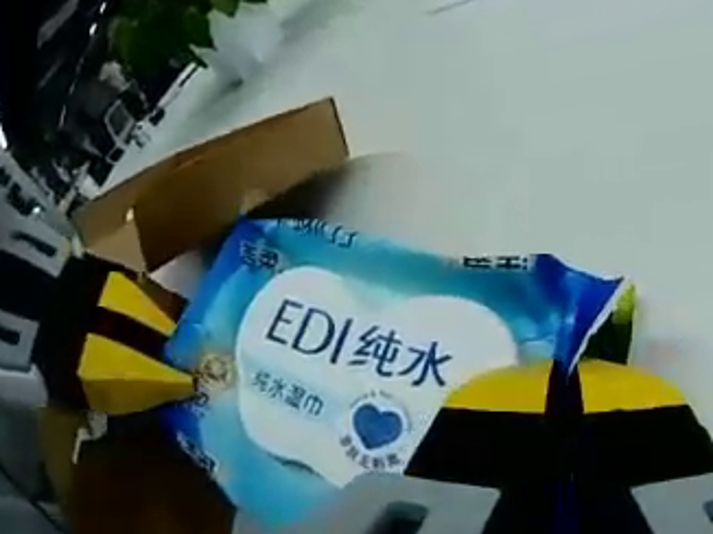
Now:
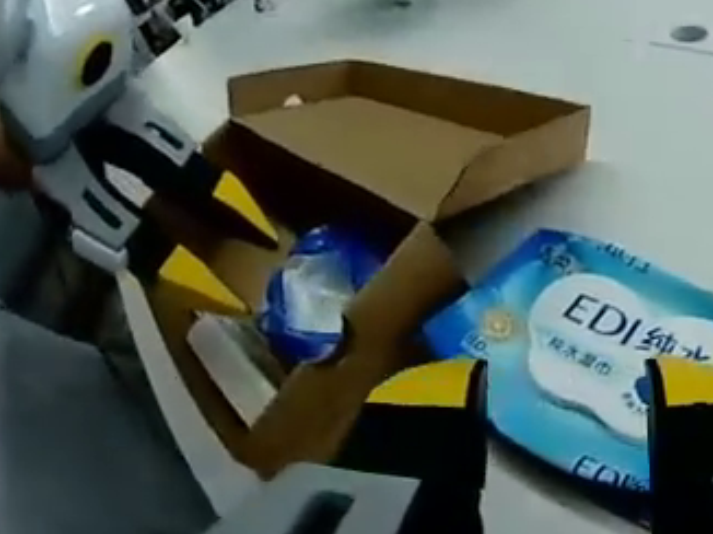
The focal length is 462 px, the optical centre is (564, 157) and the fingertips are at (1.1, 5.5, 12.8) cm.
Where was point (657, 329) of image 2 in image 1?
[372, 329]
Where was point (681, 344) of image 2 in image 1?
[406, 345]
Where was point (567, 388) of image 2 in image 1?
[281, 442]
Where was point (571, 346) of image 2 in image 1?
[277, 380]
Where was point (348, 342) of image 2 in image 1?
[110, 425]
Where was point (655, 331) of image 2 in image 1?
[369, 333]
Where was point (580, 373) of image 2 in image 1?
[290, 417]
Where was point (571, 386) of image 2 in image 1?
[285, 438]
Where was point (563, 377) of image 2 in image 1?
[274, 427]
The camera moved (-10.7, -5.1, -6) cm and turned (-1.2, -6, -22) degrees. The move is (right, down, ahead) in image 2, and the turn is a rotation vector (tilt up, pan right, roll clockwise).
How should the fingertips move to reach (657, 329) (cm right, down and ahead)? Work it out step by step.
Same point in image 1: (372, 329)
Lens distortion: too large to triangulate
Depth ≈ 20.4 cm
Right of the camera ≈ 4.4 cm
Down from the camera ≈ 8.1 cm
Offset = (right, down, depth) - fingertips = (4.4, 8.1, 20.4) - (1.1, 5.5, 12.8) = (3.3, 2.6, 7.6) cm
If I closed now, would that point be between the fingertips? no
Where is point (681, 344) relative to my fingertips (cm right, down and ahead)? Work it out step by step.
Same point in image 1: (406, 345)
Lens distortion: too large to triangulate
Depth ≈ 19.5 cm
Right of the camera ≈ 5.4 cm
Down from the camera ≈ 8.6 cm
Offset = (right, down, depth) - fingertips = (5.4, 8.6, 19.5) - (1.1, 5.5, 12.8) = (4.3, 3.1, 6.7) cm
If I closed now, would that point be between the fingertips? no
